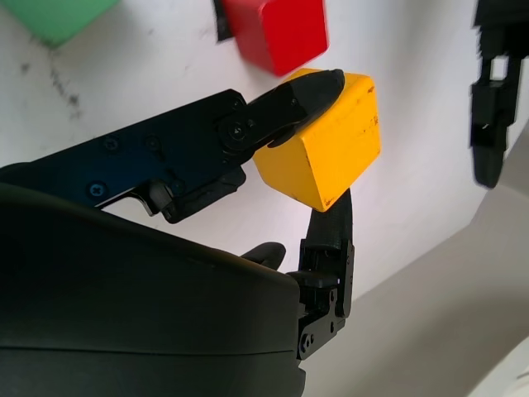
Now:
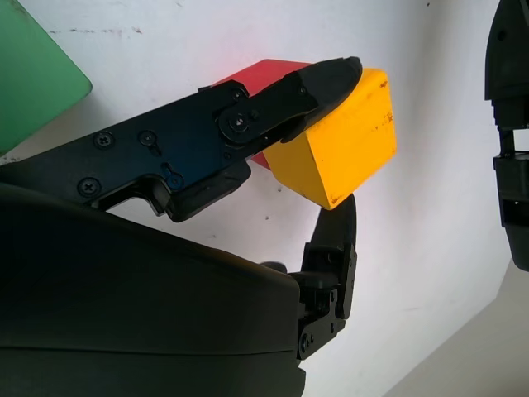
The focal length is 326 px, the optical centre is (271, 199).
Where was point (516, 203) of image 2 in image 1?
[484, 127]
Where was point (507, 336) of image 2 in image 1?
[471, 260]
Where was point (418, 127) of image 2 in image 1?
[413, 52]
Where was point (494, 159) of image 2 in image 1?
[472, 86]
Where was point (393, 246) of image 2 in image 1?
[378, 166]
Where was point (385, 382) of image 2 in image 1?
[359, 289]
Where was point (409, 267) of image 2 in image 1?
[391, 188]
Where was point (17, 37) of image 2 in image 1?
out of view
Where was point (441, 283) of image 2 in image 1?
[419, 207]
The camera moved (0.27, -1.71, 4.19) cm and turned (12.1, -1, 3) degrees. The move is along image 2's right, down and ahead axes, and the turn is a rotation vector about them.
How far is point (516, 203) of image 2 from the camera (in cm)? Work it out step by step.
Match in image 1: (484, 127)
Lens distortion: small
Without the rotation = (484, 127) rotated by (-12.1, 1, -3) degrees = (484, 186)
Disparity in x = 484 − 516 = -32 px
Pixels from centre = 484 − 271 = 213 px
Depth = (focal length × move right − pixels from centre × move ahead) / disparity = (326 × 0.27 − 213 × 4.19) / (-32) = (88.02 − 892.47) / (-32) = -804.45 / (-32) = 25.1 cm
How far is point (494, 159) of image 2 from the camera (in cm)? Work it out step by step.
Match in image 1: (472, 86)
Lens distortion: small
Without the rotation = (472, 86) rotated by (-12.1, 1, -3) degrees = (465, 148)
Disparity in x = 465 − 494 = -29 px
Pixels from centre = 465 − 271 = 194 px
Depth = (focal length × move right − pixels from centre × move ahead) / disparity = (326 × 0.27 − 194 × 4.19) / (-29) = (88.02 − 812.86) / (-29) = -724.84 / (-29) = 25.0 cm
